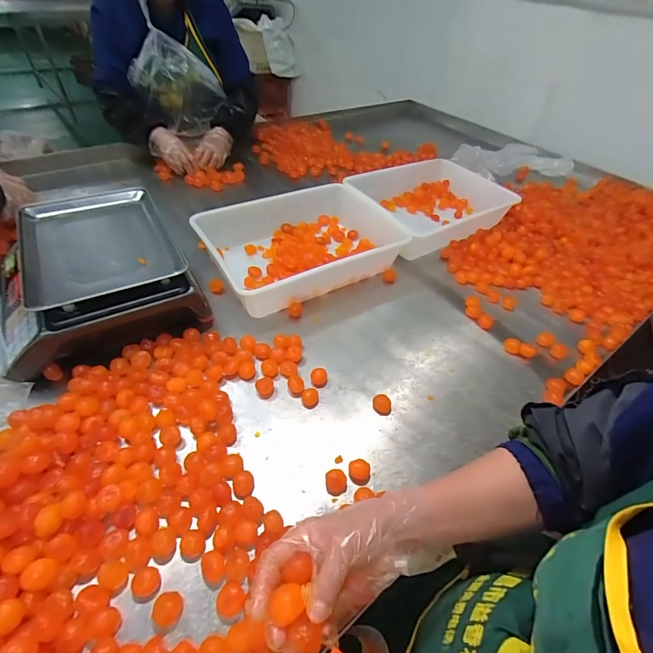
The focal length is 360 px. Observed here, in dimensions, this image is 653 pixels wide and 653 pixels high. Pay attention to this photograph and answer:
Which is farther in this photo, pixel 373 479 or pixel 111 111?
pixel 111 111

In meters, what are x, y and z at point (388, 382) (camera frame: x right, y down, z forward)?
(0.111, 0.101, 0.639)

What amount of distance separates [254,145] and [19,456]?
3.647 ft

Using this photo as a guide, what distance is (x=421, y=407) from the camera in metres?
0.608

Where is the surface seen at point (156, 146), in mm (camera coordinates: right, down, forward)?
(-495, -525, 1040)

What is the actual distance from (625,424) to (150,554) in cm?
50.3

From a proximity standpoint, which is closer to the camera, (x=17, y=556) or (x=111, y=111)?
(x=17, y=556)

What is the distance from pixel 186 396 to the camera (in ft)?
1.824

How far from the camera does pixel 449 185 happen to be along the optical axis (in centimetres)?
109.4

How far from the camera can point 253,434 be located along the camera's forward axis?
21.65 inches

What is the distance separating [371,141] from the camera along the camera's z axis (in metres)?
1.402

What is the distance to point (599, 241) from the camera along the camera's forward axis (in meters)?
0.963

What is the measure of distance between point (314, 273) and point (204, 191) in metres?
0.556

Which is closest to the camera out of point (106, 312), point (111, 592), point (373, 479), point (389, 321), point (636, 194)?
point (111, 592)

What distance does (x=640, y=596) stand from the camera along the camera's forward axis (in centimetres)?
16.5

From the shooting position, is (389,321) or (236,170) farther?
(236,170)

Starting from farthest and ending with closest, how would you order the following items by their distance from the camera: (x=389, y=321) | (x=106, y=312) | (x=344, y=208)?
(x=344, y=208), (x=389, y=321), (x=106, y=312)

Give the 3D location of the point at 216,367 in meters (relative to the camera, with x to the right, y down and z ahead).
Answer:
(-0.186, 0.070, 0.602)

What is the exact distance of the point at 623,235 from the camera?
3.211 ft

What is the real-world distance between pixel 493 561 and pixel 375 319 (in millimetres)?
464

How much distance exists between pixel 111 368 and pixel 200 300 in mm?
182

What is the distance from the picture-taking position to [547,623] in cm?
21.5

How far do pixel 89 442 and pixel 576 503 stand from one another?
0.594 meters
